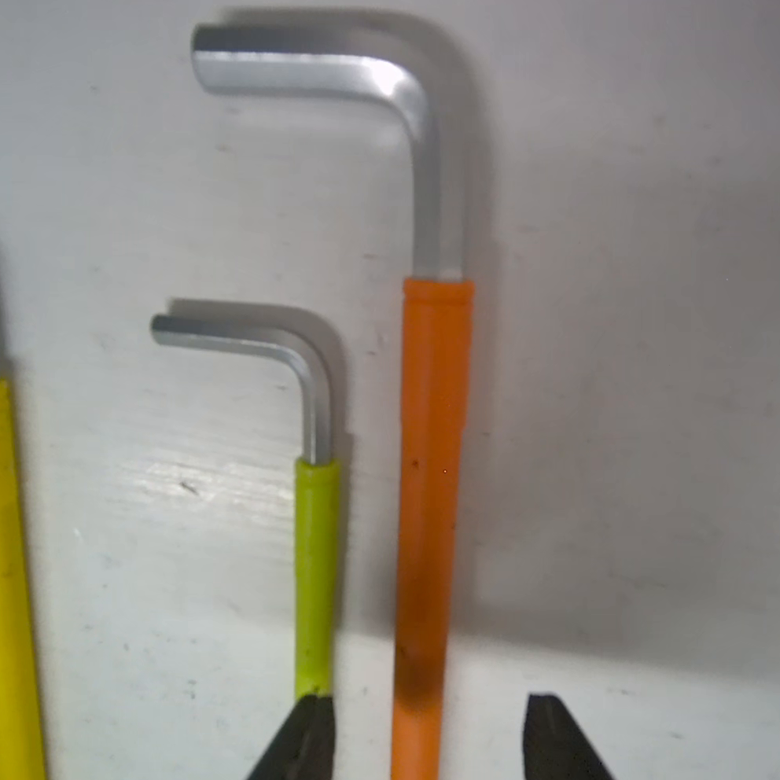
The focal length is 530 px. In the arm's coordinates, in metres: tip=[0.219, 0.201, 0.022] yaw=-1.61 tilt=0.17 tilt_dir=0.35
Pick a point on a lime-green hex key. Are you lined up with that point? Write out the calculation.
Lime-green hex key: at (186, 332)
Spot straight below the gripper: (422, 677)
Offset right in the picture ≈ -0.043 m
Offset up in the picture ≈ 0.062 m
Picture right, in the arm's axes = (cos(yaw), sin(yaw)) = (cos(-1.61), sin(-1.61)) = (-0.039, -0.999)
Picture up, in the arm's axes = (-sin(yaw), cos(yaw)) = (0.999, -0.039)
Move = offset right × picture right + offset up × picture up = -0.043 × (-0.039, -0.999) + 0.062 × (0.999, -0.039) = (0.064, 0.041) m
New position = tip + move = (0.219, 0.201) + (0.064, 0.041) = (0.283, 0.242) m
Distance to move = √(0.064² + 0.041²) = 0.076 m
Lined up (within 0.02 m)? 0.076 ≥ 0.02, so no
